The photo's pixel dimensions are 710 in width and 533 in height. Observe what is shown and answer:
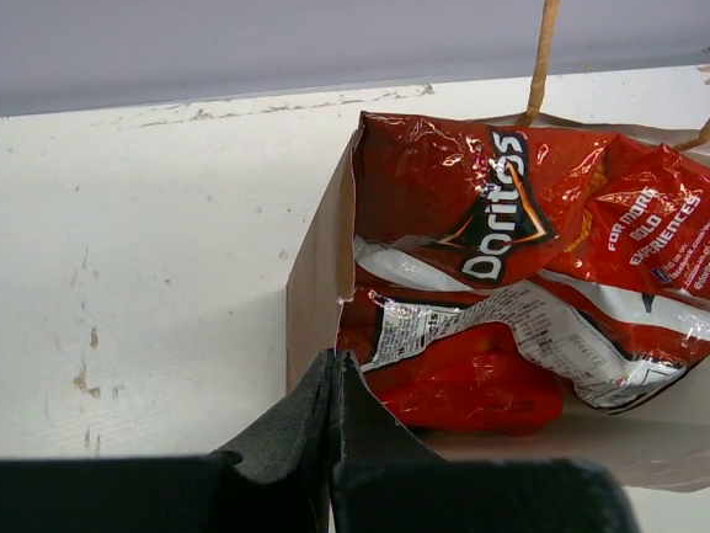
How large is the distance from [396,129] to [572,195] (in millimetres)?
72

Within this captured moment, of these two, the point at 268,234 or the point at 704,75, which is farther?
the point at 704,75

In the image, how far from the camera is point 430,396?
0.24 meters

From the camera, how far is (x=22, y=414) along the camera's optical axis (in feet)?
1.13

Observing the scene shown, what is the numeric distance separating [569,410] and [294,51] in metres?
0.37

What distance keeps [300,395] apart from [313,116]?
40.0cm

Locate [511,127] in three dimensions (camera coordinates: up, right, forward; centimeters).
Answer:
(5.0, 5.6, 17.2)

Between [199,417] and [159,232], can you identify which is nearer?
[199,417]

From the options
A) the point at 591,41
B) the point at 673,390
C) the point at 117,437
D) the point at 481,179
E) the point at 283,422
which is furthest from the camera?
the point at 591,41

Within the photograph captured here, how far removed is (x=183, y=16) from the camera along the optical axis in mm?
373

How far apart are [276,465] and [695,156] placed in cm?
23.6

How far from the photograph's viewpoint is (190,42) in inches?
15.74

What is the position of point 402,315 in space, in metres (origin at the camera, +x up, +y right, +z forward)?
(-0.021, 0.020, 0.204)

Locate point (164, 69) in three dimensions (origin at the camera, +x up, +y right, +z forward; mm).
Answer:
(171, -166, 421)

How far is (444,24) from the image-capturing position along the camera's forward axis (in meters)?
0.46

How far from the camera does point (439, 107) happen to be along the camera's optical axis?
1.644 ft

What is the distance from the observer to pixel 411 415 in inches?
9.38

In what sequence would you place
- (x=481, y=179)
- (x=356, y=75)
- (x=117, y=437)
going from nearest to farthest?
(x=481, y=179) < (x=117, y=437) < (x=356, y=75)

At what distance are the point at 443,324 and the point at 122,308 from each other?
278 mm

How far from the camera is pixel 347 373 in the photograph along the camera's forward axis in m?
0.12

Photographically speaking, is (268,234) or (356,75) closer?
(268,234)

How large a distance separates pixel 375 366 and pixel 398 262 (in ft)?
0.17

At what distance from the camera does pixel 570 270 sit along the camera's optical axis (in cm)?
20.7
